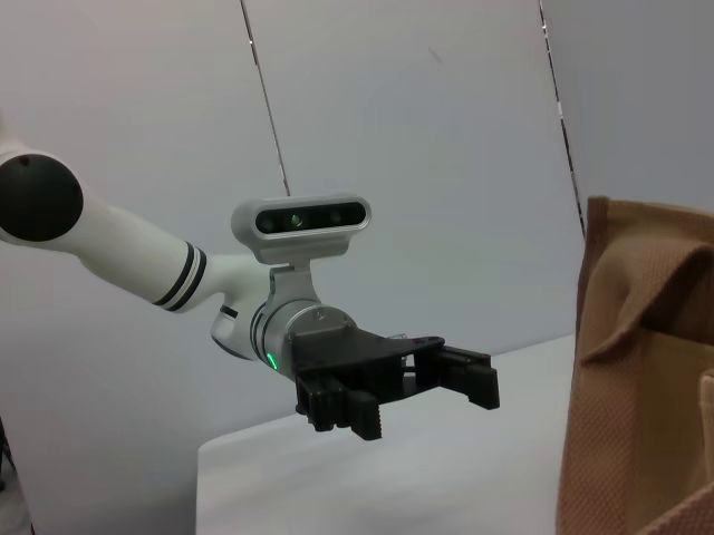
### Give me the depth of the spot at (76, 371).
~32.0 inches

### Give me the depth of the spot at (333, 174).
~35.2 inches

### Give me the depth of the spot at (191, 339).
~33.0 inches

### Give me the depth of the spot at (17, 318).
~31.3 inches

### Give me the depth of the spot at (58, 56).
~32.1 inches

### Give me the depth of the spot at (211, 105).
~33.7 inches

